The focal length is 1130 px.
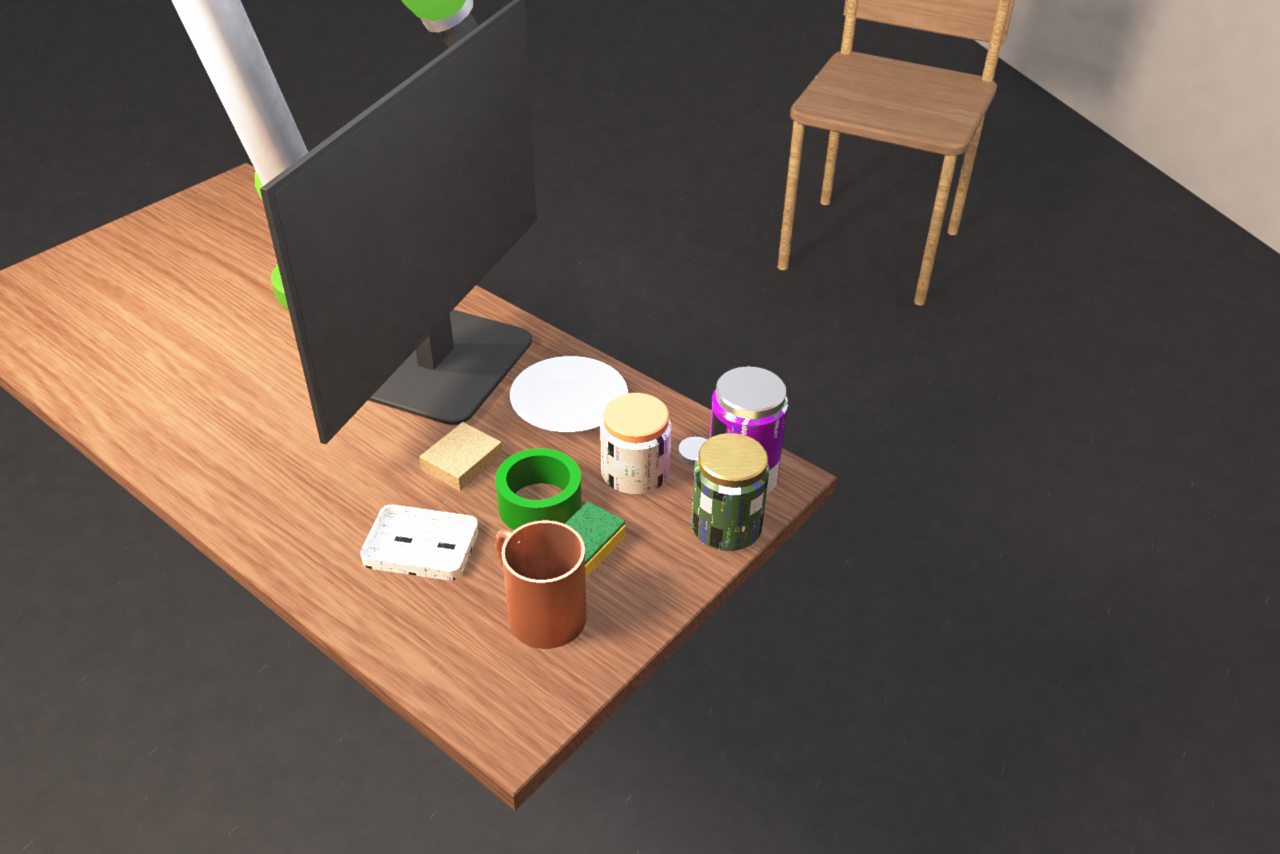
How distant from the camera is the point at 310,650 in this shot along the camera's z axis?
210.8 cm

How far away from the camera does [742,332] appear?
2862 millimetres

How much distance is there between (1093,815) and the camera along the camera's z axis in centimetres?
187.6

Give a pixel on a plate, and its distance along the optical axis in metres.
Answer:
(566, 393), 1.524 metres

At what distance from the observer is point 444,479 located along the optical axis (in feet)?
4.573

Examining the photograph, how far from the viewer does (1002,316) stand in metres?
2.928

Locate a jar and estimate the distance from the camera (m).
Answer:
(729, 492), 1.251 m

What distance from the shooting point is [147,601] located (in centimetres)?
219.0

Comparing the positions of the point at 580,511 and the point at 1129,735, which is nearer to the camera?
the point at 580,511

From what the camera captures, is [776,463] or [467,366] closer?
[776,463]

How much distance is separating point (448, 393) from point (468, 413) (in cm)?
5.1

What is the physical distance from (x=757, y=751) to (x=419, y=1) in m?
1.315

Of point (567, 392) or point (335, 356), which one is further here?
point (567, 392)

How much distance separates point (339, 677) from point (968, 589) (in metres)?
1.221

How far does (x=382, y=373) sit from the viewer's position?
55.23 inches

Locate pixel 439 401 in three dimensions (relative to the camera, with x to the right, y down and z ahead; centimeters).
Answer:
(-26.6, -3.4, 150.0)

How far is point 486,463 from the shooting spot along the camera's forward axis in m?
1.413

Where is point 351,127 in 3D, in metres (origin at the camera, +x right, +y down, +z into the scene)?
(-0.308, -0.320, 1.205)

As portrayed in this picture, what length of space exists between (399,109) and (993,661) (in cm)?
148.1
